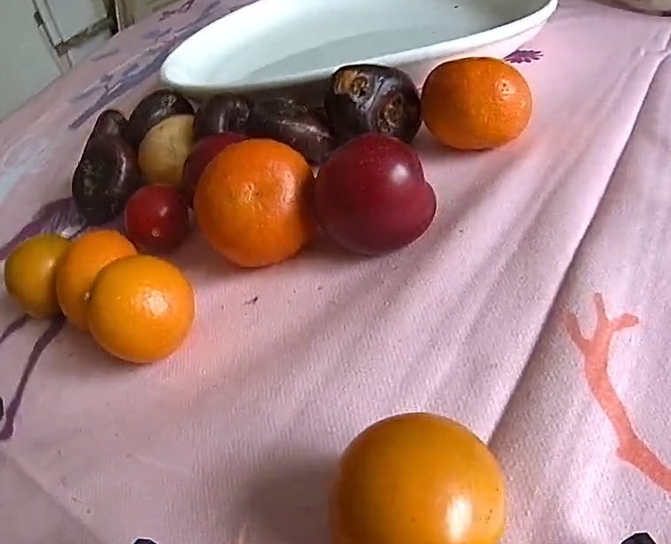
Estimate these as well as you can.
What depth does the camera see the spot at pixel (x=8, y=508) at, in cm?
It's about 14.7 centimetres away.

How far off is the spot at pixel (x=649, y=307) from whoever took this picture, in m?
Approximately 0.141 metres.

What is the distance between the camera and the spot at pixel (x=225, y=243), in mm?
The spot at pixel (x=225, y=243) sits about 189 millimetres away.

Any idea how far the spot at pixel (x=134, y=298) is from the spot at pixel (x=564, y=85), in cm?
Estimated: 23.0 centimetres.

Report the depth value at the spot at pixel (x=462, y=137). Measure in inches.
It's roughly 8.5 inches from the lens.

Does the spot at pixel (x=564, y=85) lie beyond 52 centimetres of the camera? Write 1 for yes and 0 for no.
0

